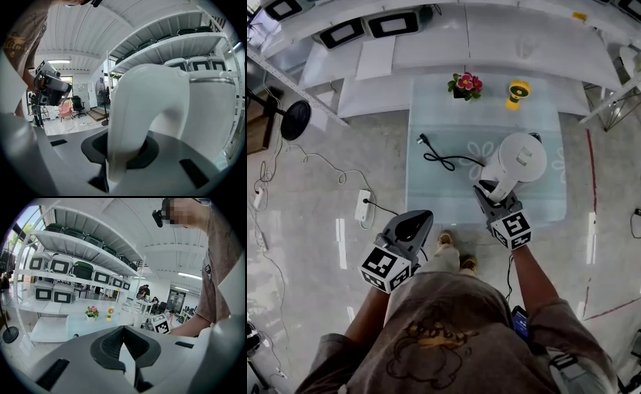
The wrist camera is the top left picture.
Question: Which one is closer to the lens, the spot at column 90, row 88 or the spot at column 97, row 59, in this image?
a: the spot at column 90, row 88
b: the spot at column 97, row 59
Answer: b

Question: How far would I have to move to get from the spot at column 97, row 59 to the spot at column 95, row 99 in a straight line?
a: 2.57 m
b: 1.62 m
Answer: a

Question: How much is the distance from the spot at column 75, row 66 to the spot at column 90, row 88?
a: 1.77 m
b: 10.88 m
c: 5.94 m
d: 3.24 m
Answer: a

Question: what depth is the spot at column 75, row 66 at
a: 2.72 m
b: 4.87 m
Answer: a

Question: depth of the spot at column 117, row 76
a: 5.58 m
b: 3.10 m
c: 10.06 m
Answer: a

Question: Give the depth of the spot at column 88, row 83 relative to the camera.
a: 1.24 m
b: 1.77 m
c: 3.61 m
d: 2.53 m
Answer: c

